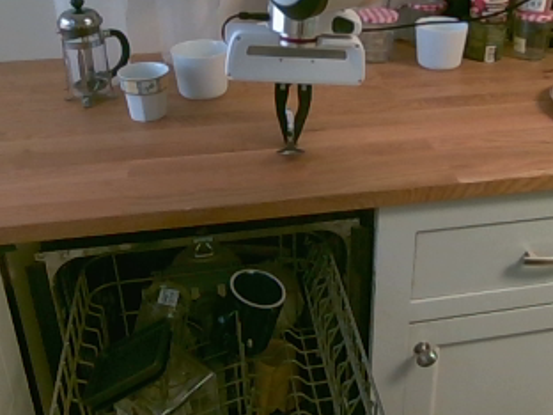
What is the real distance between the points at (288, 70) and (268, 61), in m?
0.031
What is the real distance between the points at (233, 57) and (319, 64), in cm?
12.3
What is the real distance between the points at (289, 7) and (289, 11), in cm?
0.7
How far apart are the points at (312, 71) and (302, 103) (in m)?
0.054
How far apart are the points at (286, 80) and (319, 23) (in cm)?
10.3
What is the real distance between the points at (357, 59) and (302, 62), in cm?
7.8
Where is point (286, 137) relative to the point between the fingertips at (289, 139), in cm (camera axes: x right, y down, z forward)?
-0.5, -0.3, -1.4
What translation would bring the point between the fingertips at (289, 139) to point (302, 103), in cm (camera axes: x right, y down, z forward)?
1.9, -5.2, -3.4
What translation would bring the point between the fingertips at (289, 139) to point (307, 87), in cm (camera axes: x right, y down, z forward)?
2.7, -7.5, -4.4
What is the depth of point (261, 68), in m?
1.005
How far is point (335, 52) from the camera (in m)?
1.006
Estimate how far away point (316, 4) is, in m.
0.818
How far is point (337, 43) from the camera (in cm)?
99.0
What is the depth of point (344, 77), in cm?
101.9
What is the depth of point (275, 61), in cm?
100.2
